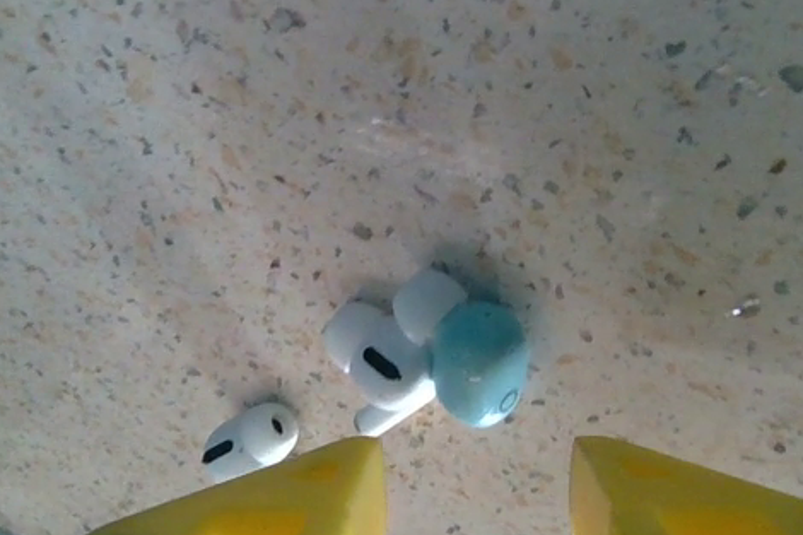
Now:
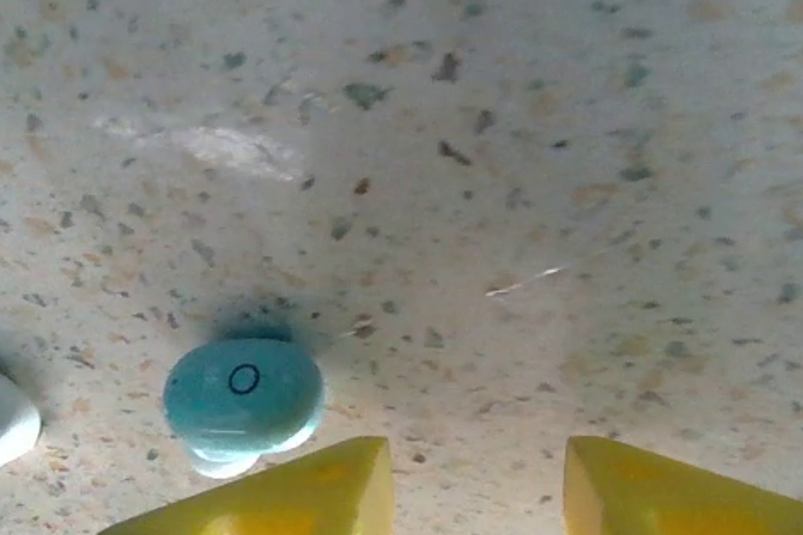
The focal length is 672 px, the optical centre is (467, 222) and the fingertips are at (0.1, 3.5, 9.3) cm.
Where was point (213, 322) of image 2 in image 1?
[598, 296]
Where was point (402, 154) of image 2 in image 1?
out of view
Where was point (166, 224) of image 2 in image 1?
[576, 200]
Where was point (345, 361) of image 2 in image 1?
[723, 340]
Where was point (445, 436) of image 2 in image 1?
out of view
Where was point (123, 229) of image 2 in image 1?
[535, 205]
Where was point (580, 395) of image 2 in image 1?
out of view
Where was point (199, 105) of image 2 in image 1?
[631, 91]
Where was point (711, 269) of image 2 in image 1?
out of view
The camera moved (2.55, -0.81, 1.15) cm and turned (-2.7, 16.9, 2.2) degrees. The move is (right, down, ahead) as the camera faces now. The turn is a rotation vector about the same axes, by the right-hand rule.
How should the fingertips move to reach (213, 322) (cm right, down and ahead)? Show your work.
Same point in image 1: (598, 296)
Lens distortion: small
Without the rotation = (598, 296) rotated by (2.7, -16.9, -2.2) degrees = (400, 262)
Parallax in x = 400 - 213 = 187 px
Pixels from centre = 400 - 467 = -67 px
Depth = (focal length × move right - pixels from centre × move ahead) / parallax = (672 × 2.55 - (-67) × 1.15) / 187 = (1713.6 - (-77.05)) / 187 = 1790.65 / 187 = 9.6 cm
Right of the camera = (x - centre x) × depth / focal length = (213 - 467) × 9.6 / 672 = -3.6 cm
Down from the camera = (y - centre y) × depth / focal length = (322 - 222) × 9.6 / 672 = 1.4 cm
Offset = (right, down, depth) - fingertips = (-3.6, 1.4, 9.6) - (0.1, 3.5, 9.3) = (-3.7, -2.1, 0.3) cm
If I closed now, would that point be between the fingertips? maybe
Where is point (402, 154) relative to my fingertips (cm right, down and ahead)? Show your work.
Same point in image 1: out of view, so can't triangulate
Depth by eye ≈ 7.8 cm
Right of the camera = (x - centre x) × depth / focal length = (402 - 467) × 7.8 / 672 = -0.8 cm
Down from the camera = (y - centre y) × depth / focal length = (154 - 222) × 7.8 / 672 = -0.8 cm
Offset = (right, down, depth) - fingertips = (-0.8, -0.8, 7.8) - (0.1, 3.5, 9.3) = (-0.9, -4.3, -1.5) cm
If I closed now, would that point be between the fingertips? no
